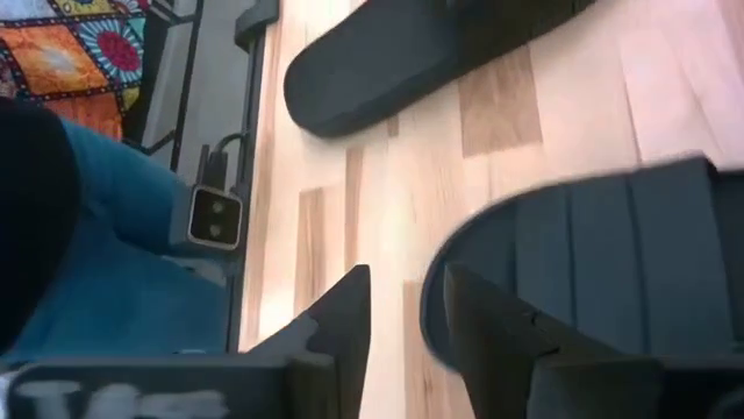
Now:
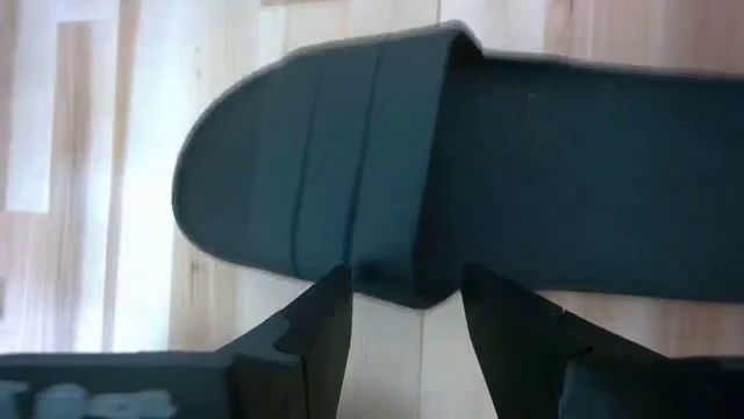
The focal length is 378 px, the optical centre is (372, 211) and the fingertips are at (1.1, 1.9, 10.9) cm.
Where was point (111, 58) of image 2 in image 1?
[340, 211]
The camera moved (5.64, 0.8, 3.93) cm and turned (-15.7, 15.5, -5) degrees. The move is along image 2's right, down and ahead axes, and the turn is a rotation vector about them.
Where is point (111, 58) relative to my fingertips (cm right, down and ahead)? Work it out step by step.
In image 1: (340, 211)
Lens distortion: small
Without the rotation = (340, 211) rotated by (15.7, -15.5, 5) degrees = (233, 93)
Parallax in x = 233 - 111 = 122 px
Pixels from centre = 233 - 372 = -139 px
Depth = (focal length * move right - pixels from centre * move ahead) / parallax = (378 * 5.64 - (-139) * 3.93) / 122 = (2131.92 - (-546.27)) / 122 = 2678.19 / 122 = 22.0 cm
Right of the camera ~ -15.5 cm
Down from the camera ~ -9.0 cm
Offset = (right, down, depth) - fingertips = (-15.5, -9.0, 22.0) - (1.1, 1.9, 10.9) = (-16.6, -10.9, 11.1) cm
Would closing now pinch that exact spot? no
